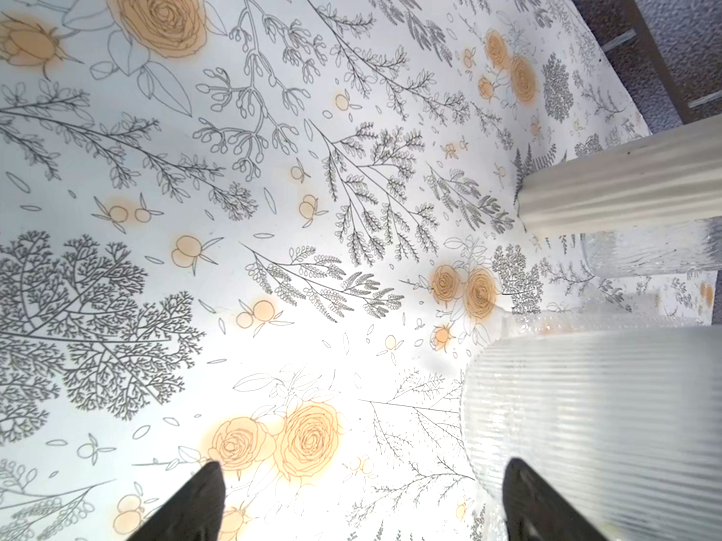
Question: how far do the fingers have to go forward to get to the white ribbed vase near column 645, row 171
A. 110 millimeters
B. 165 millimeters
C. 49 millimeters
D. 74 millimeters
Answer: B

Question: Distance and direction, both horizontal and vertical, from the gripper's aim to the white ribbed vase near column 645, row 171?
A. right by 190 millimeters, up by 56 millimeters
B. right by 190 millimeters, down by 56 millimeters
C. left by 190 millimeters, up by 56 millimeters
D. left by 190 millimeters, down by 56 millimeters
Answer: A

